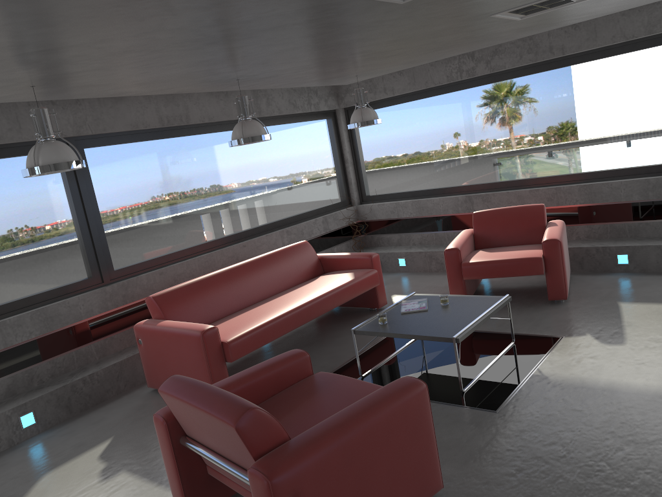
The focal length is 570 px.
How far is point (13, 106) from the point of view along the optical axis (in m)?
5.09

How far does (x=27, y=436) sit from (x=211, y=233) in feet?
9.74

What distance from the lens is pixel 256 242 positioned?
7.29m

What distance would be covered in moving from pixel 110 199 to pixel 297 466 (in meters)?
4.36

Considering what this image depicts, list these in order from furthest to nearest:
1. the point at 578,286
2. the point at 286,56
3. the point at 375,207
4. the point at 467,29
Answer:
1. the point at 375,207
2. the point at 578,286
3. the point at 467,29
4. the point at 286,56

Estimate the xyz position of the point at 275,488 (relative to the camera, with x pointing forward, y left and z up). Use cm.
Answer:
(235, 23, -99)

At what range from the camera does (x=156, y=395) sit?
17.2 feet

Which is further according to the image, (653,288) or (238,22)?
(653,288)

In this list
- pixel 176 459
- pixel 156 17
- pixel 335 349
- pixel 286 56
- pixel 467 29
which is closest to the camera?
pixel 156 17

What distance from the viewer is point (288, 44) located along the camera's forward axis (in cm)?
387

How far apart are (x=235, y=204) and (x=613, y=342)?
179 inches

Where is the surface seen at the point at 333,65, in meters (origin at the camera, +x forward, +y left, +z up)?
(5.29, -0.03, 1.68)

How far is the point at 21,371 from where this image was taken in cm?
508

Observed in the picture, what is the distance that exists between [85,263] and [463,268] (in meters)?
3.83

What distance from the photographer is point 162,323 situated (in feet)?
16.6

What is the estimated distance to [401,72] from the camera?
25.8 ft

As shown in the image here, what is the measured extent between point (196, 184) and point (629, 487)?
5.35 meters

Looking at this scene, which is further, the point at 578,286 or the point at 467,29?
the point at 578,286

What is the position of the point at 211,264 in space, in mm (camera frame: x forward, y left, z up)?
(6723, 1406, -186)

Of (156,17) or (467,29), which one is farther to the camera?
(467,29)

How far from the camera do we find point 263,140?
197 inches

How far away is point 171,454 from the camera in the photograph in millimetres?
3123

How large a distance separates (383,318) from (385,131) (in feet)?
14.5
